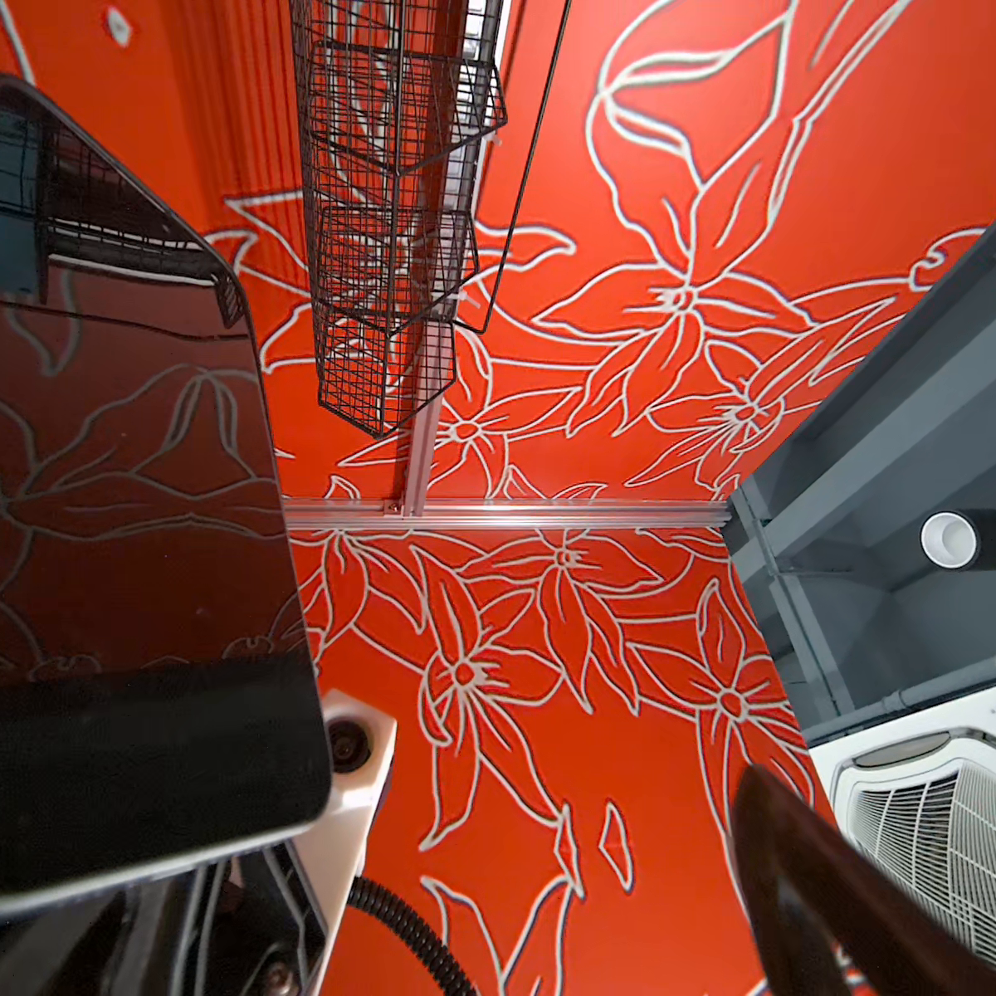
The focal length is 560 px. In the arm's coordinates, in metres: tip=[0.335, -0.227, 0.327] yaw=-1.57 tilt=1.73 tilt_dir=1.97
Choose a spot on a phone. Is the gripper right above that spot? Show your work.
Phone: at (67, 724)
Where the gripper would land: (291, 820)
Gap right in the image ≈ 0.013 m, ignoring height (the point only appears left of the landing spot because of the viewpoint)
Gap up in the image ≈ -0.023 m, ignoring height (the point only appears above the landing spot because of the viewpoint)
Image right, in the arm's axes = (cos(yaw), sin(yaw)) = (cos(-1.57), sin(-1.57)) = (0.001, -1.000)
Image up, in the arm's axes = (-sin(yaw), cos(yaw)) = (1.000, 0.001)
Move = gap right × image right + gap up × image up = 0.013 × (0.001, -1.000) + (-0.023) × (1.000, 0.001) = (-0.023, -0.013) m
Target = tip + move = (0.335, -0.227) + (-0.023, -0.013) = (0.312, -0.240) m
Length of the move = √((-0.023)² + (-0.013)²) = 0.026 m
Lined up (within 0.02 m)? 0.026 ≥ 0.02, so no
